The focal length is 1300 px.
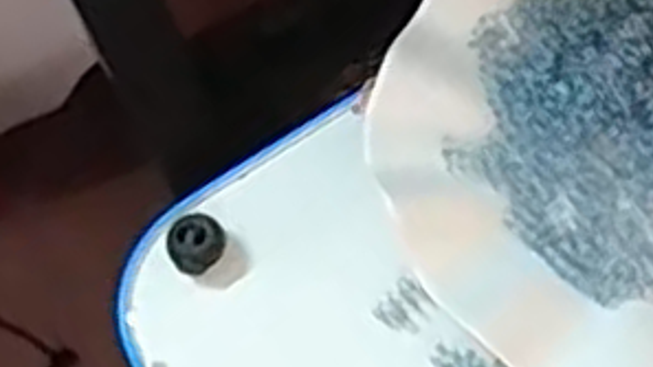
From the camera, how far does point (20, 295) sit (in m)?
1.109

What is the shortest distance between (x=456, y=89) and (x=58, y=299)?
734mm

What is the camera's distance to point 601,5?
426 millimetres

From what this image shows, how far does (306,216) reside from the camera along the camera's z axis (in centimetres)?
42.9

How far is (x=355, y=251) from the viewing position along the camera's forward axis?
0.417 m

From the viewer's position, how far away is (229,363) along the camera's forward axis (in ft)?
1.355

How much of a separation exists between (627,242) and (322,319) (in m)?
0.099

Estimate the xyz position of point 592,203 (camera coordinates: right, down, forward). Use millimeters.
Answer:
(85, 7, 410)

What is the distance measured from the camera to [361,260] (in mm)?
415

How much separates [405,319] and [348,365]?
0.073 ft

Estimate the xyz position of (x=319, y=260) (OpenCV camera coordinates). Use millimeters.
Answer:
(-2, 24, 420)

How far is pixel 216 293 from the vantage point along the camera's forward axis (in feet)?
1.391

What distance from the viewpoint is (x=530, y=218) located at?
1.347 feet

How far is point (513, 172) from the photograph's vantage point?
417 millimetres

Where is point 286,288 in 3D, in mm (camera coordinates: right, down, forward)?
(-12, 33, 420)

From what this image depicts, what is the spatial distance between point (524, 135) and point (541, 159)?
0.033 feet

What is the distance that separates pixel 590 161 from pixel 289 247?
0.101 metres
